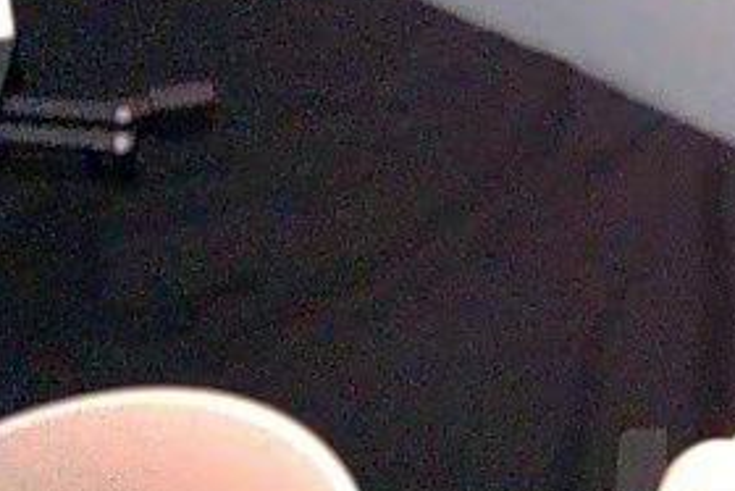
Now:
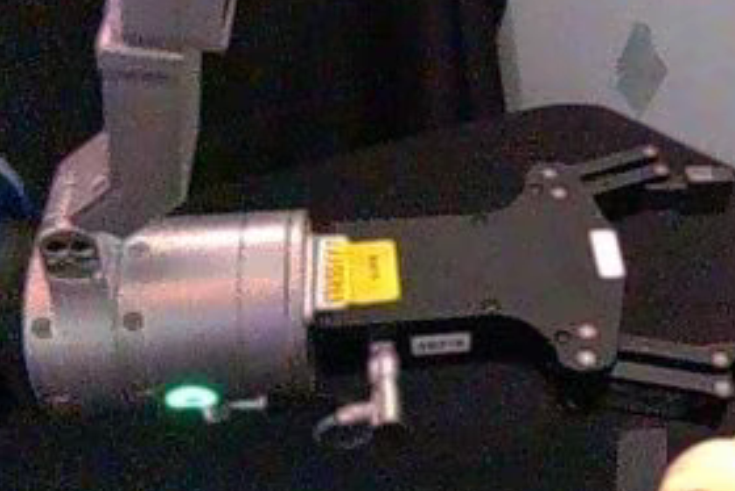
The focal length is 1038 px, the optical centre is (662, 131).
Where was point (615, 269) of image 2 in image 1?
[4, 30]
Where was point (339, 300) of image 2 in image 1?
out of view
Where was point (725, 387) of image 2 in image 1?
[125, 142]
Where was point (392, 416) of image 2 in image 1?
out of view
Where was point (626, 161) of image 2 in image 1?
out of view
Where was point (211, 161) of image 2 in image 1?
out of view
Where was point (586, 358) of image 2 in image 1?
out of view
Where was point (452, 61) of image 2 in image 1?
out of view
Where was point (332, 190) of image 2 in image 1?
out of view
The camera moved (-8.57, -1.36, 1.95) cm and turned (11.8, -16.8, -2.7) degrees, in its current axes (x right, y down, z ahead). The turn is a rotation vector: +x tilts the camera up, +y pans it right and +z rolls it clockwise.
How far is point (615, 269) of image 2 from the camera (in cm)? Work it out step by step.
Match in image 1: (4, 30)
Lens distortion: too large to triangulate
Depth by eye ~ 33.4 cm
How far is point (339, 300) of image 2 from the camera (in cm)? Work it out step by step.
Match in image 1: out of view, so can't triangulate
Depth by eye ~ 31.2 cm
